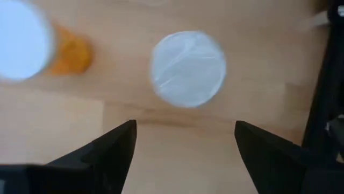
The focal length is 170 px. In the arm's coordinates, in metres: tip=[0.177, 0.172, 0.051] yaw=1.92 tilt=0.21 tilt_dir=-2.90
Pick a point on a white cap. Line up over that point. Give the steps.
White cap: at (187, 68)
Spot straight below the gripper: (181, 107)
Offset right in the picture ≈ -0.001 m
Offset up in the picture ≈ 0.035 m
Picture right, in the arm's axes = (cos(yaw), sin(yaw)) = (cos(1.92), sin(1.92)) = (-0.342, 0.940)
Picture up, in the arm's axes = (-sin(yaw), cos(yaw)) = (-0.940, -0.342)
Move = offset right × picture right + offset up × picture up = -0.001 × (-0.342, 0.940) + 0.035 × (-0.940, -0.342) = (-0.033, -0.013) m
Target = tip + move = (0.177, 0.172) + (-0.033, -0.013) = (0.144, 0.159) m
Distance to move = √((-0.033)² + (-0.013)²) = 0.035 m
Lined up already (within 0.02 m)? 0.035 ≥ 0.02, so no
